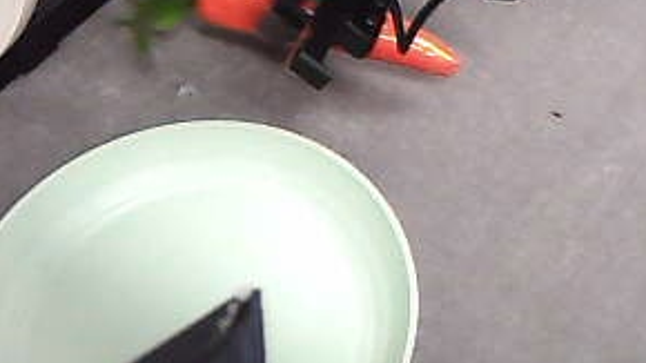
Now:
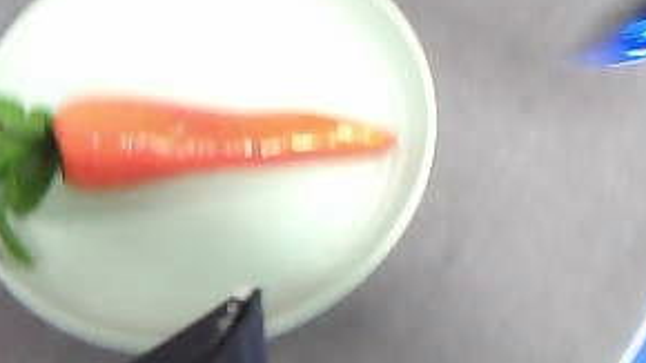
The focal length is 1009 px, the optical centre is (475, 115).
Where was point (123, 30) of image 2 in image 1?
[116, 215]
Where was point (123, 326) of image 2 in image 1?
out of view
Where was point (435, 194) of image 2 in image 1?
out of view
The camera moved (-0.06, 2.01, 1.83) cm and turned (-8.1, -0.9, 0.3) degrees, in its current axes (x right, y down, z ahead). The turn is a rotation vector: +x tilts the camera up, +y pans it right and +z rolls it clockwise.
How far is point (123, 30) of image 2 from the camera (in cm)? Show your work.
Match in image 1: (116, 215)
Lens distortion: small
Corrected for the turn = (116, 215) rotated by (8.1, 0.9, -0.3) degrees = (135, 74)
Parallax in y = 74 − 30 = 44 px
Pixels from centre = 74 − 115 = -41 px
Depth = (focal length × move down − pixels from centre × move ahead) / parallax = (1009 × 2.01 − (-41) × 1.83) / 44 = (2028.09 − (-75.03)) / 44 = 2103.12 / 44 = 47.8 cm
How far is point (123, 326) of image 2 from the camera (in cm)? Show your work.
Match in image 1: out of view, so can't triangulate
Estimated depth ≈ 41.3 cm
